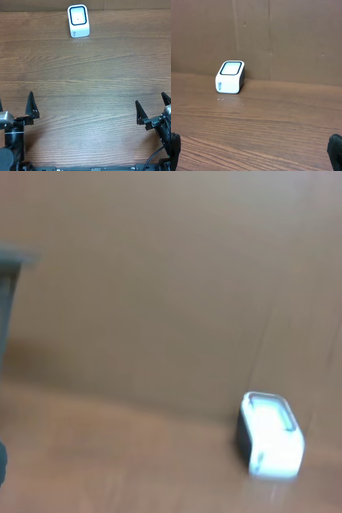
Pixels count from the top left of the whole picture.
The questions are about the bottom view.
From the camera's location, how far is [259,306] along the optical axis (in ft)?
2.014

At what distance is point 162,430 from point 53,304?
0.346 meters

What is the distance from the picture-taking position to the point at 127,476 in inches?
17.22

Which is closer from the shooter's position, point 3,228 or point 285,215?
point 285,215

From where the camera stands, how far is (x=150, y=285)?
0.624 meters

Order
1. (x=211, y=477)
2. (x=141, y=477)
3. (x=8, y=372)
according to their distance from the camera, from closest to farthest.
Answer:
1. (x=141, y=477)
2. (x=211, y=477)
3. (x=8, y=372)

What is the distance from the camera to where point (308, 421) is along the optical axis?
660mm

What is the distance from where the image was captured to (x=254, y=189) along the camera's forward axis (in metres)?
0.565

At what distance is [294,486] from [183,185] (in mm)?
557

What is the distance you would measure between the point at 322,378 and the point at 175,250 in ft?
1.309

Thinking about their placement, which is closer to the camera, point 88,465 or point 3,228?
point 88,465

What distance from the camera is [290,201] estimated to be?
565mm

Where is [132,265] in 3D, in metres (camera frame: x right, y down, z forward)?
(-0.077, -0.153, 0.618)

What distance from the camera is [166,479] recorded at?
44.9 cm

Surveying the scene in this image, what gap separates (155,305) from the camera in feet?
2.071

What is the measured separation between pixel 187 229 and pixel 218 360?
0.880ft

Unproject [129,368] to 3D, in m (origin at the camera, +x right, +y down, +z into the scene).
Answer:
(-0.089, 0.056, 0.665)
